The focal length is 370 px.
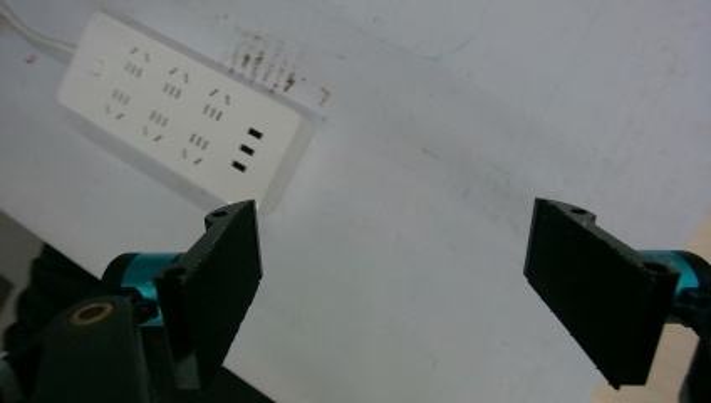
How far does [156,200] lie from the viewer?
0.324 metres

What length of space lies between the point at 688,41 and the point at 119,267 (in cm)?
34.9

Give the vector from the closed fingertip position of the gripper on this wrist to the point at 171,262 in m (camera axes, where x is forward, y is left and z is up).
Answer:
(-0.037, 0.047, -0.004)

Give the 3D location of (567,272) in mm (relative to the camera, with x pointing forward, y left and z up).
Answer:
(87, -51, -17)

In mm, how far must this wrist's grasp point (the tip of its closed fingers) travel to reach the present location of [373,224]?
174

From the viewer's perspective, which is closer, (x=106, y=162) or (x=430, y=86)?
(x=430, y=86)

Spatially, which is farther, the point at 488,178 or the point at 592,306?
the point at 488,178

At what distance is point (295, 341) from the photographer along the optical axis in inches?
11.71

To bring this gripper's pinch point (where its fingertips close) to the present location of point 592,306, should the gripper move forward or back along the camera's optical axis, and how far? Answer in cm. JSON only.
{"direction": "back", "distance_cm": 3.4}

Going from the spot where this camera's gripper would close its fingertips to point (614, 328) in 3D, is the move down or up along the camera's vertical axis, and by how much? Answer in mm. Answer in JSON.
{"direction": "down", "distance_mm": 17}

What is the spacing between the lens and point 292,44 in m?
0.302

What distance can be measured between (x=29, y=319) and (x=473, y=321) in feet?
1.934

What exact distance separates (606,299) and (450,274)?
0.203 m

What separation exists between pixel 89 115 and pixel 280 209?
7.08 inches

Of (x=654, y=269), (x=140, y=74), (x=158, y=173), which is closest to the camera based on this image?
(x=654, y=269)

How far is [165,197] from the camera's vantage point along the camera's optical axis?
1.058 feet

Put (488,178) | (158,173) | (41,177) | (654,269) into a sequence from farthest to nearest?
(41,177) → (158,173) → (488,178) → (654,269)

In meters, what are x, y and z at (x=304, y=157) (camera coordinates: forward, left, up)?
(0.298, 0.041, 0.037)

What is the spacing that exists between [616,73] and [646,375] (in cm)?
25.8

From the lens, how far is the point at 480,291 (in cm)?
27.0

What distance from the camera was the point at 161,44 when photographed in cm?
29.3

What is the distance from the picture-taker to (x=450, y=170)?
27.6 centimetres

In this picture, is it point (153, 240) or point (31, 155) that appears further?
point (31, 155)

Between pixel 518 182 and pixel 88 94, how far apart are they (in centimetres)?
35.5

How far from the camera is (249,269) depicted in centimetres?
9.4

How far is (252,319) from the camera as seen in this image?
305 millimetres

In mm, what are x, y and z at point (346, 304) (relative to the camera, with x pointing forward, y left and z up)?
(290, 6, -81)
